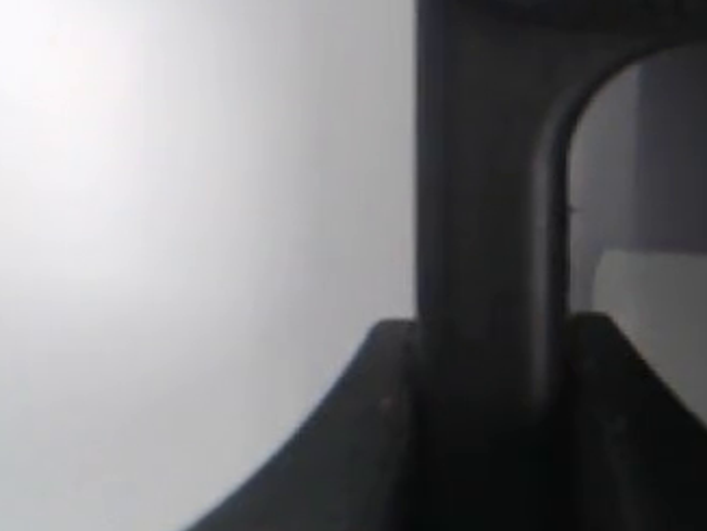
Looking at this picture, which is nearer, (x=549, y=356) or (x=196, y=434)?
(x=549, y=356)

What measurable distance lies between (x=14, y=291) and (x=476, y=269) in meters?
0.081

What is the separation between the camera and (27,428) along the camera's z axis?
0.162 m

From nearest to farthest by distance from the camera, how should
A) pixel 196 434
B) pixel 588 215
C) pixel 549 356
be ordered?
pixel 549 356, pixel 588 215, pixel 196 434

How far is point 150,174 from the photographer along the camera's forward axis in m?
0.147

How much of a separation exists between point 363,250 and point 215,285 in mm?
21

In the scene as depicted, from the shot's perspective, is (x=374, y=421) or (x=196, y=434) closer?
(x=374, y=421)

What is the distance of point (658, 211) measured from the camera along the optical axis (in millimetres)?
132

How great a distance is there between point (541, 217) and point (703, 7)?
2.6 cm

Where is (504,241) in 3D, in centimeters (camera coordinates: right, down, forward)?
(1.4, -0.2, 9.9)

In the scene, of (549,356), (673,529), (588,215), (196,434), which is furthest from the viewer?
(196,434)

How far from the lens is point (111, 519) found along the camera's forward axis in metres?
0.162

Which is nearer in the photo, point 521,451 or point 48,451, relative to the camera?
point 521,451

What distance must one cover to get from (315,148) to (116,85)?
28mm

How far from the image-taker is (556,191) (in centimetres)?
9.8

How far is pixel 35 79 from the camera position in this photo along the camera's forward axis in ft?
0.484

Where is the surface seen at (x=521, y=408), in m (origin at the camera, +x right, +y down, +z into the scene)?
(0.016, 0.014, 0.102)

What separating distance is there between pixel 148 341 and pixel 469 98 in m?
0.074

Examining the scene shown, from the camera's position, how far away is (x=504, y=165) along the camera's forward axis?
97 mm

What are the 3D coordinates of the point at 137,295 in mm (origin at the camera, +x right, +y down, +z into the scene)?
(-29, 4, 152)

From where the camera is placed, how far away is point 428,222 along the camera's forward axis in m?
0.101

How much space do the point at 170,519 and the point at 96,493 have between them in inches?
0.44

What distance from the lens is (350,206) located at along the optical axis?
14.1 centimetres
